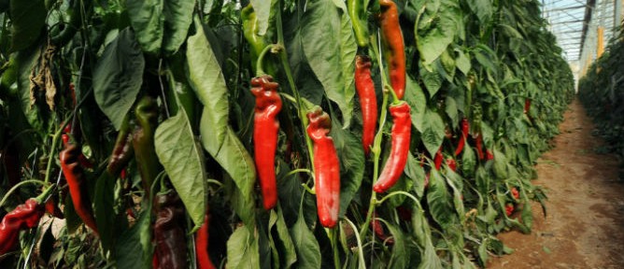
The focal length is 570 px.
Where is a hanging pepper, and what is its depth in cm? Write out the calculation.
Location: (266, 135)
Edges: (264, 75), (268, 209)
Size in pixels = √((268 − 264)² + (209 − 75)²) = 134 px
Physical size ≈ 17.5 cm
Depth = focal length × physical size / size in pixels = 570 × 17.5 / 134 = 74.4 cm
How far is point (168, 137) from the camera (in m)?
0.665
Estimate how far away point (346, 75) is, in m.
0.758
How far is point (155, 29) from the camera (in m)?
0.664
